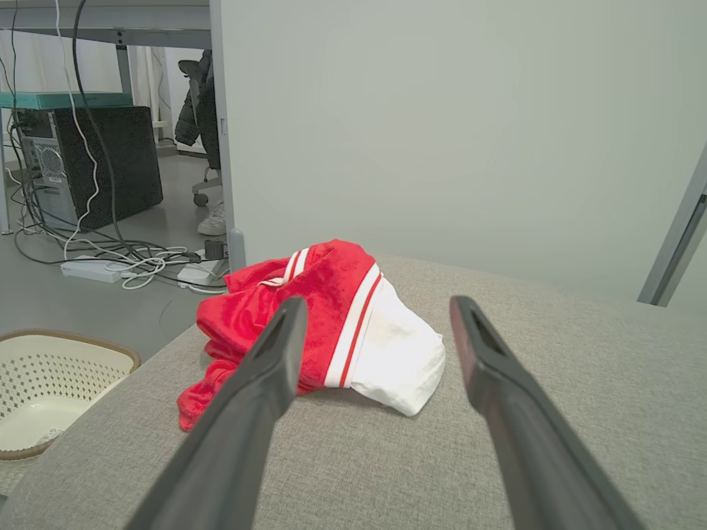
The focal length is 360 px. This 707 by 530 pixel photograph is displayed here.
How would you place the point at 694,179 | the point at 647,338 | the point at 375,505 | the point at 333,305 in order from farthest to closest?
the point at 694,179 → the point at 647,338 → the point at 333,305 → the point at 375,505

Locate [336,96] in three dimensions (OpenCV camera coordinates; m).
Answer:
(-0.035, -0.348, 0.765)

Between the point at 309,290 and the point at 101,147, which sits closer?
the point at 309,290

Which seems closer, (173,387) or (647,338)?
(173,387)

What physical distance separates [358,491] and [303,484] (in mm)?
33

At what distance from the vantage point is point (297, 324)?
0.308 feet

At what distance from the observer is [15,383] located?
0.675m

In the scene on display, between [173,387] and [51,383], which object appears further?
[51,383]

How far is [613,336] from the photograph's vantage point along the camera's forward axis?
35.0 cm

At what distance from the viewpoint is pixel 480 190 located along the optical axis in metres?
0.735

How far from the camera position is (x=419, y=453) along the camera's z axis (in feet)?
0.743

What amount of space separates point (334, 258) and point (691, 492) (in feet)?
0.956

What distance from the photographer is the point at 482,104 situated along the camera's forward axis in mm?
678

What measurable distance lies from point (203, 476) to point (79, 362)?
31.23 inches

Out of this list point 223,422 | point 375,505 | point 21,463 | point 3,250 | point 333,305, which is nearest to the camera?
point 223,422

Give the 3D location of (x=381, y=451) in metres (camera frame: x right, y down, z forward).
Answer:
(0.018, 0.122, 0.229)

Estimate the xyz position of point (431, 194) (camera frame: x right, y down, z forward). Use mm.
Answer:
(169, -151, 772)

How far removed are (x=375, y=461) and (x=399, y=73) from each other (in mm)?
698

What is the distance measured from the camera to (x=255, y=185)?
0.909 metres

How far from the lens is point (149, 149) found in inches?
70.17

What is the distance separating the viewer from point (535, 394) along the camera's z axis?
0.216ft

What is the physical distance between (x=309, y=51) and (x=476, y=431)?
767 mm

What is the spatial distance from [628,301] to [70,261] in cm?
151.1
